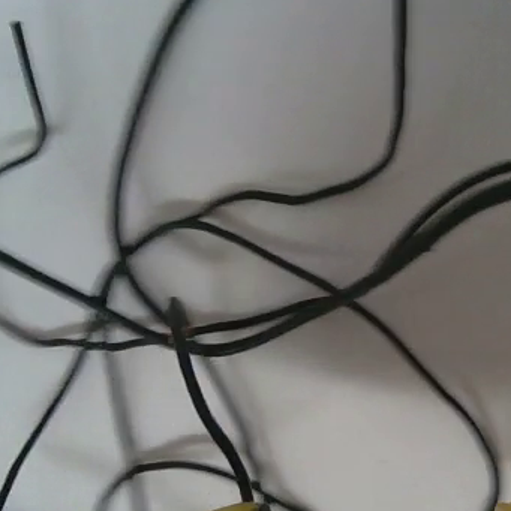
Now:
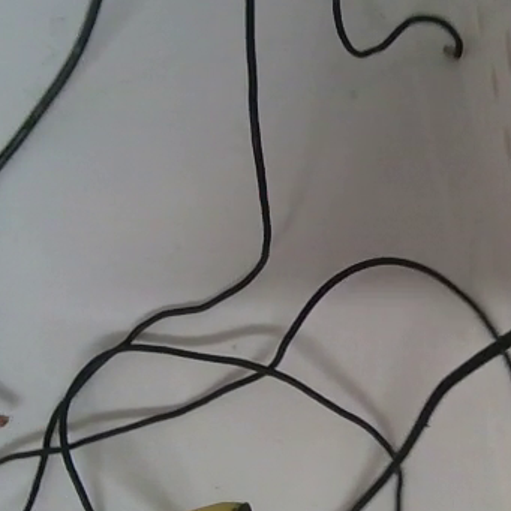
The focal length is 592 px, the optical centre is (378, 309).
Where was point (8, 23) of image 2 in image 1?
out of view
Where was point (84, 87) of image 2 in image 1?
out of view
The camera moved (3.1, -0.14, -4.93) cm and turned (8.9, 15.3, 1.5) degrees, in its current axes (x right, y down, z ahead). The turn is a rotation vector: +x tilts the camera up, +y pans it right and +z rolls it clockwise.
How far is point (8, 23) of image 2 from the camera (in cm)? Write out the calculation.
Same point in image 1: out of view, so can't triangulate
Estimated depth: about 16.0 cm
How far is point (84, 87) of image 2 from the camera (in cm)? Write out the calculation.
Same point in image 1: out of view, so can't triangulate
Estimated depth: about 15.8 cm
